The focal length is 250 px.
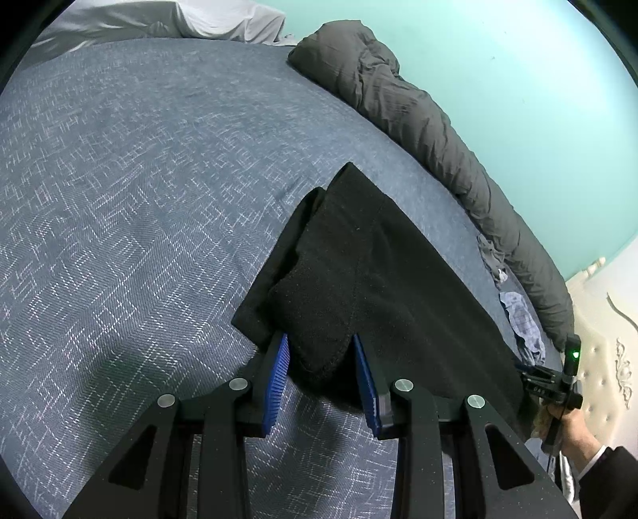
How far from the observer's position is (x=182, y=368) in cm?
10.1

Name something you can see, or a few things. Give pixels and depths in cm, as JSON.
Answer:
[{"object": "blue bedspread", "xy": [140, 180], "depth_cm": 13.0}]

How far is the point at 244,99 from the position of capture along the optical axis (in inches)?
11.21

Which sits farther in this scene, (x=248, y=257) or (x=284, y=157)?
(x=284, y=157)

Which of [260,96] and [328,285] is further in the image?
[260,96]

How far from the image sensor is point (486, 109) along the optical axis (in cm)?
67.7

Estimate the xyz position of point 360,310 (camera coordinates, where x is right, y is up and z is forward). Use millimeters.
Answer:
(26, -23, 157)

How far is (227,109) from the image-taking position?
24.4 centimetres

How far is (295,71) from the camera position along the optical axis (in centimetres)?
51.8

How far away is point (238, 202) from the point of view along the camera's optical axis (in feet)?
0.582

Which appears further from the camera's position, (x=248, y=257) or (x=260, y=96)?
(x=260, y=96)

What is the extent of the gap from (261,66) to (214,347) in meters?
0.614

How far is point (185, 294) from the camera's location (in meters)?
0.120

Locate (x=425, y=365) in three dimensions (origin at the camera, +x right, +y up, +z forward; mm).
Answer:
(84, -73, 174)

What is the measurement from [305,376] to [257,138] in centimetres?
24.4

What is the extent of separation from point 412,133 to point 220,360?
0.688 m

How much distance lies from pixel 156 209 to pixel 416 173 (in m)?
0.592

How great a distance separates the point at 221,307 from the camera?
130mm
